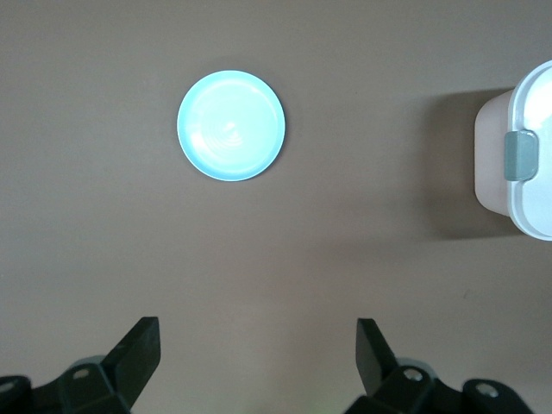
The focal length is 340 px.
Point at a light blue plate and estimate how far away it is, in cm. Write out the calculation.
Location: (231, 125)
Endpoints: (231, 70), (231, 181)
Span in pixels = 181 - 70 = 111 px
Actual span ≈ 18.8 cm
Distance = focal length * actual span / span in pixels = 340 * 18.8 / 111 = 57.6 cm
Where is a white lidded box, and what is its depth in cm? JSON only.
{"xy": [531, 165], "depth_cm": 43.2}
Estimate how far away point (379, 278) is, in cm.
62.1
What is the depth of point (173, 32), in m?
0.567
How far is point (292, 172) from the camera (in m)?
0.597
